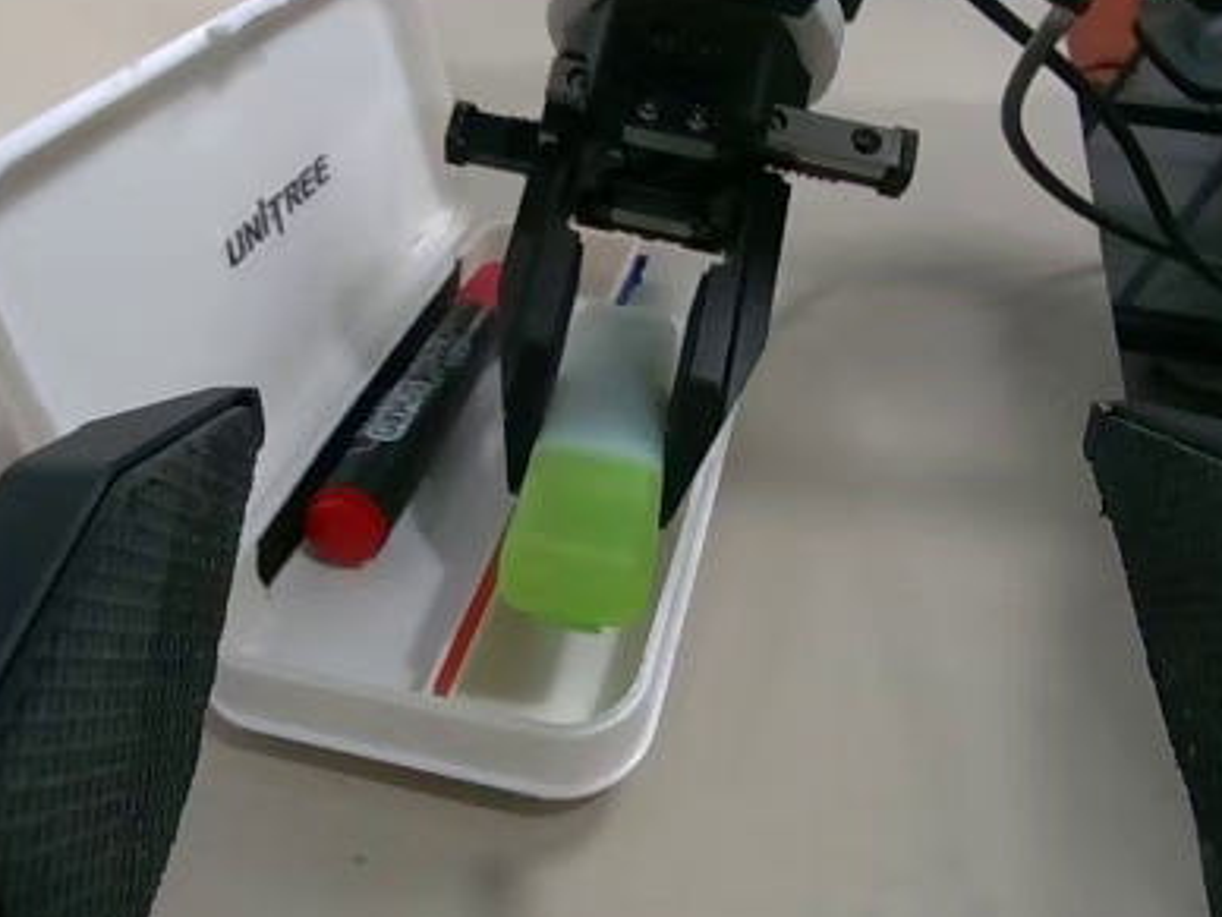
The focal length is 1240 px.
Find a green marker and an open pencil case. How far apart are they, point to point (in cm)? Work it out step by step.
Green marker: pixel (587, 474), depth ≈ 22.9 cm
Open pencil case: pixel (234, 231), depth ≈ 23.8 cm
Difference across the image ≈ 8.2 cm
Depth difference = 23.8 - 22.9 = 0.9 cm
Straight-line distance = √(difference across the image² + depth difference²) = √(8.2² + 0.9²) = 8.2 cm
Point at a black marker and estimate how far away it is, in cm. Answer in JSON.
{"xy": [395, 433], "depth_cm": 25.2}
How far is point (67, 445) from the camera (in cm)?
8.3
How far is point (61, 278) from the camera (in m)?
0.194
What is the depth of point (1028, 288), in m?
0.396
